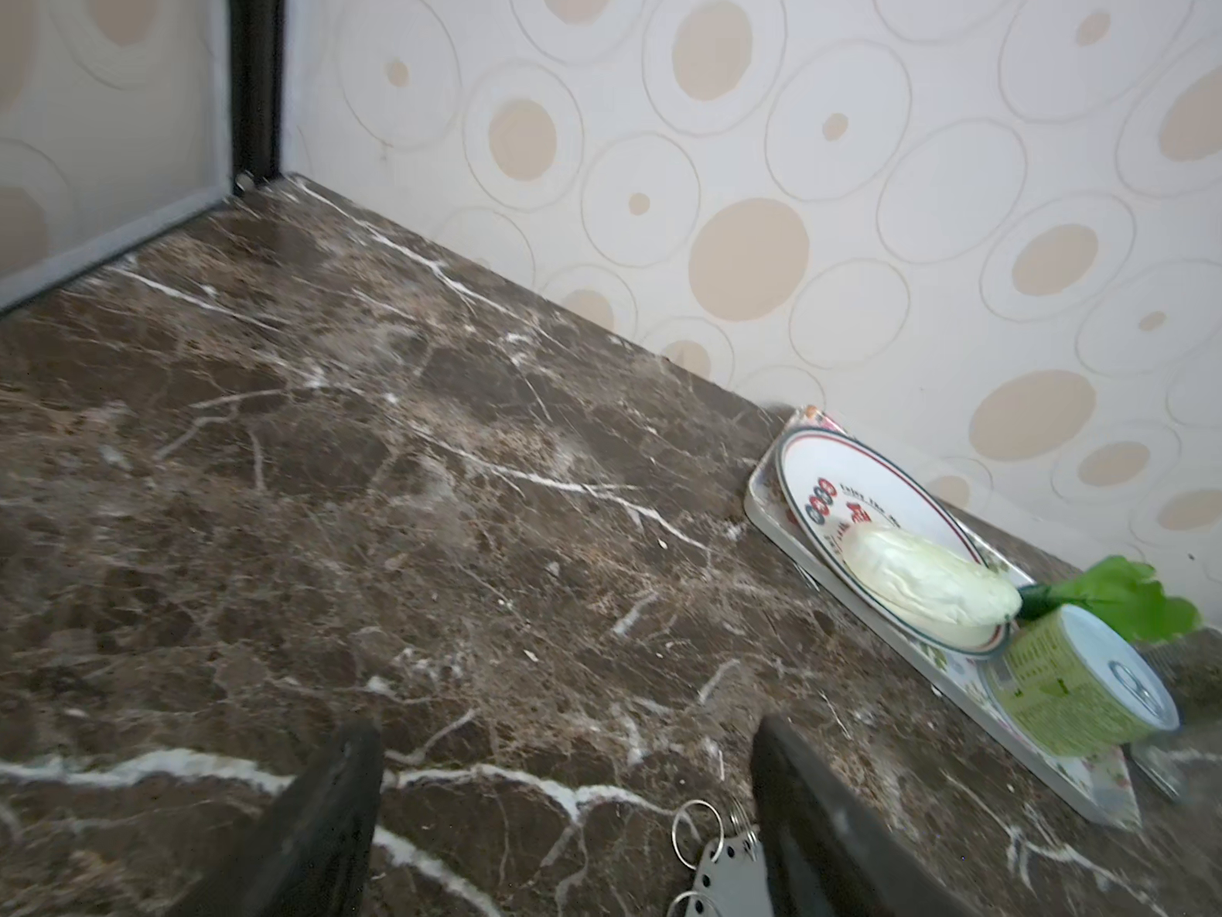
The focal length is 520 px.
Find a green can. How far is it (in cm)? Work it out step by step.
Pixel: (1074, 686)
Edges: (1033, 740), (1132, 649)
Size in pixels = sqrt((1132 - 1033)**2 + (740 - 649)**2) = 134 px
True size ~ 9.0 cm
Distance from the camera = focal length * true size / size in pixels = 520 * 9.0 / 134 = 34.9 cm
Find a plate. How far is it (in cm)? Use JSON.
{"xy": [848, 486], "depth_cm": 45.4}
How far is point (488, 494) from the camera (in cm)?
29.9
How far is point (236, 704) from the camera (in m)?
0.187
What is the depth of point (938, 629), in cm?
34.3
